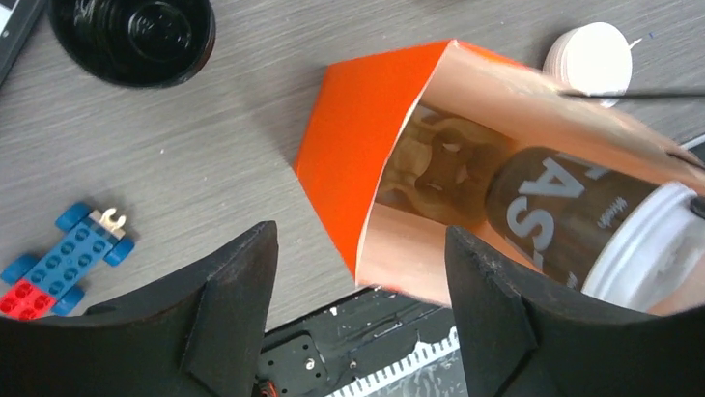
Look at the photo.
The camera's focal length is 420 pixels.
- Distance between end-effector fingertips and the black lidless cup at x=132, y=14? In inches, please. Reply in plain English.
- From the fingertips, the distance to the black lidless cup at x=132, y=14 comes to 11.1in.
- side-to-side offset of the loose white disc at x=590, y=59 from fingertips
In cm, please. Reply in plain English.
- The lateral offset of the loose white disc at x=590, y=59 from the gripper fingertips is 24.2cm right.
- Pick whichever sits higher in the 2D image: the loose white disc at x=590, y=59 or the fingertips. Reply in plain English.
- The loose white disc at x=590, y=59 is higher in the 2D image.
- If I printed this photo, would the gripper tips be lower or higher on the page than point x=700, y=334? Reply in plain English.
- In the photo, the gripper tips appear higher than point x=700, y=334.
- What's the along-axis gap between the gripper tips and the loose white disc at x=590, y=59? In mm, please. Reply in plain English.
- Projected onto the approach axis, the distance from the fingertips to the loose white disc at x=590, y=59 comes to 300mm.
